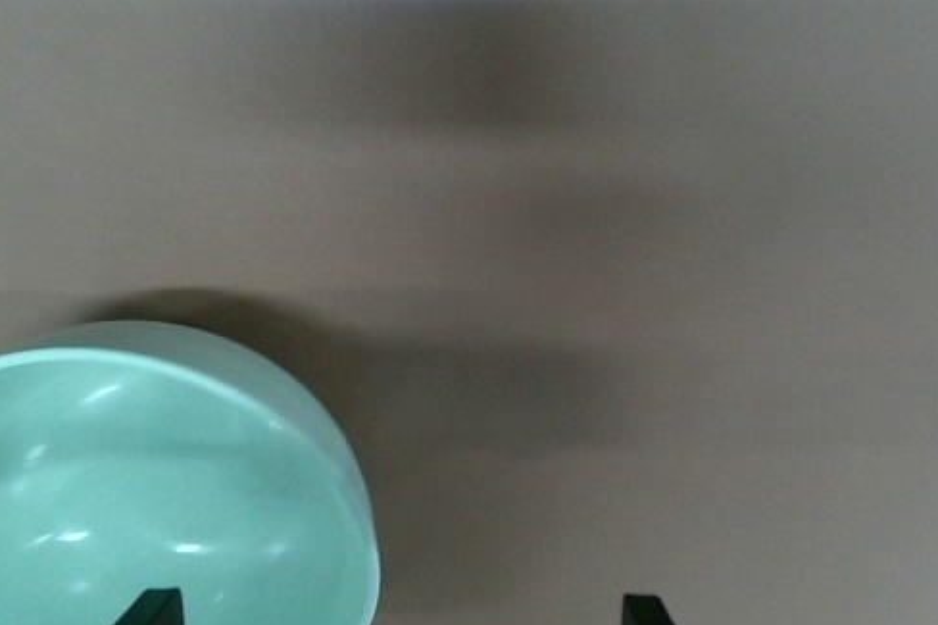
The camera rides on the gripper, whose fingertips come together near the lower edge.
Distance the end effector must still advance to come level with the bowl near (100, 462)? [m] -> I'd say 0.078 meters.
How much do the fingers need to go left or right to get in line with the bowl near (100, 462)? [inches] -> From here, 4.1 inches left.
